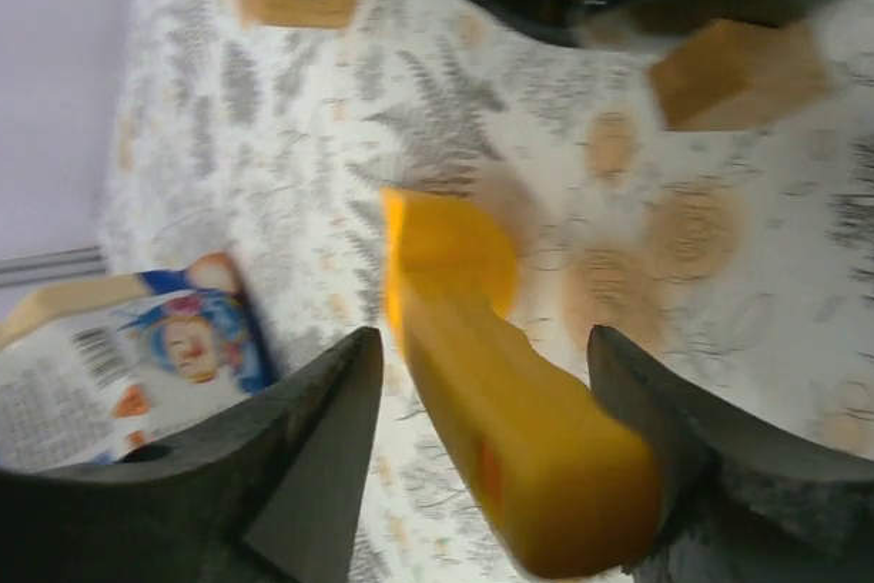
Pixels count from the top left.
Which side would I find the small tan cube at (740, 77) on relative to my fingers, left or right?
right
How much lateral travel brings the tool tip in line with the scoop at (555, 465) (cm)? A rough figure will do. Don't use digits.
one centimetre right
